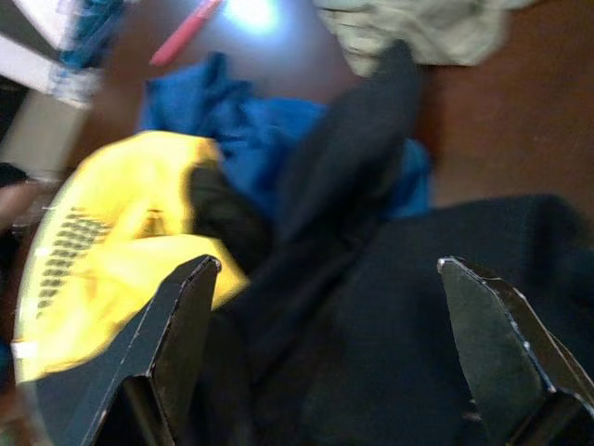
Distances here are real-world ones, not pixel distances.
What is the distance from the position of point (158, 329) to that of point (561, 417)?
0.244 feet

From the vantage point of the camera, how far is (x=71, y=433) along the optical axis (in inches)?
2.41

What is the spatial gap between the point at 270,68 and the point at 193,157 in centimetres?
16.8

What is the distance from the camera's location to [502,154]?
25.5 centimetres

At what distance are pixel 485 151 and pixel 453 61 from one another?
0.08 metres

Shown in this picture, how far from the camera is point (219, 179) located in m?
0.26

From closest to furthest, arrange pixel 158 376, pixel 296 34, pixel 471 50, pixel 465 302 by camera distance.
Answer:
pixel 158 376 < pixel 465 302 < pixel 471 50 < pixel 296 34

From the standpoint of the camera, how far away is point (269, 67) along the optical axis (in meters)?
0.40

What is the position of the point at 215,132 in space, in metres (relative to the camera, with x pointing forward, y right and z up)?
(0.344, -0.074, 0.082)

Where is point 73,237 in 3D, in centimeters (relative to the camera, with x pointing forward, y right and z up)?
(35.0, -20.6, -1.3)

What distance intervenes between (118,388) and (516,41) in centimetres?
31.1

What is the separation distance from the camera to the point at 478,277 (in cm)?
9.2

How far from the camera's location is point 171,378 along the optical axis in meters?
0.07

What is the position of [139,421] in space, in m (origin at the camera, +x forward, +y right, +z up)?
(0.068, -0.028, -0.035)

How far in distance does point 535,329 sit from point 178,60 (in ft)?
1.74

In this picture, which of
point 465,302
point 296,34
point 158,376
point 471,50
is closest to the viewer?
point 158,376

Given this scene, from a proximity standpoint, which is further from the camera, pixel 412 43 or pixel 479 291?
pixel 412 43

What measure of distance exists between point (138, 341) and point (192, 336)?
0.02m

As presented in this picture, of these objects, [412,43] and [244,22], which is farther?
[244,22]

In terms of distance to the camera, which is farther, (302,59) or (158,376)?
(302,59)

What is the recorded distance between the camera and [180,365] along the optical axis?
0.265ft

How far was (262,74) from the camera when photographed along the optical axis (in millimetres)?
403

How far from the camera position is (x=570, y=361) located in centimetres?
6.8
